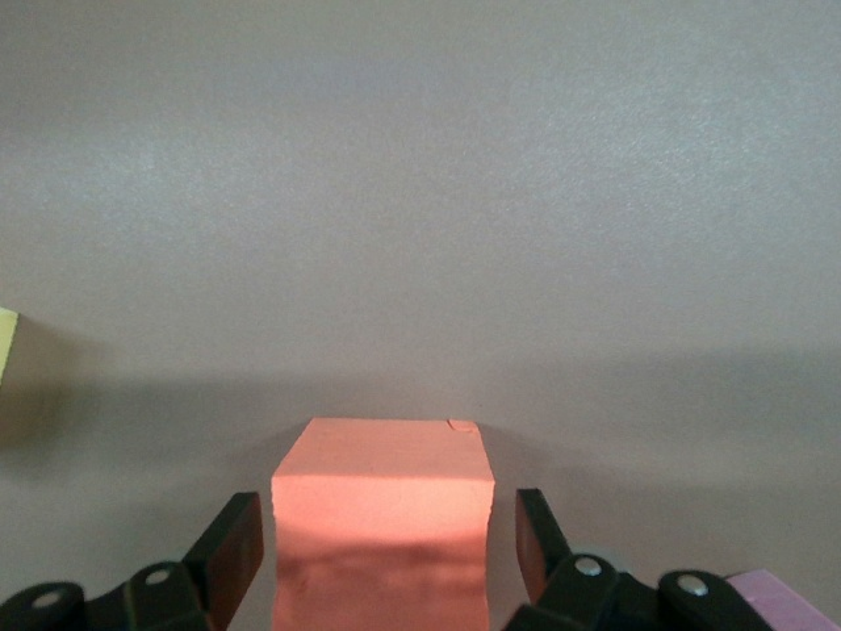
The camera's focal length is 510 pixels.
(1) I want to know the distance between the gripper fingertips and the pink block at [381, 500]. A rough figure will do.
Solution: Roughly 1 inch.
